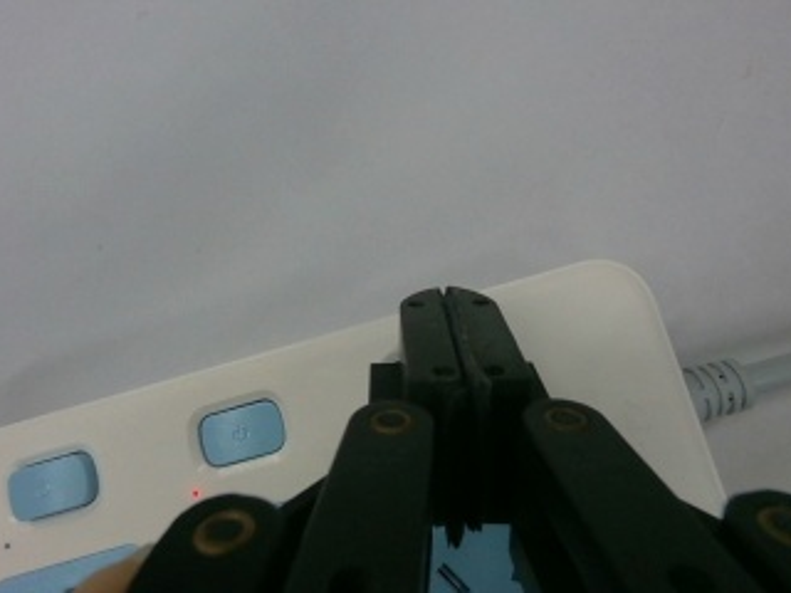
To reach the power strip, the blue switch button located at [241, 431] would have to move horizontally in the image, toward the right.
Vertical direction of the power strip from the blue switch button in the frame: up
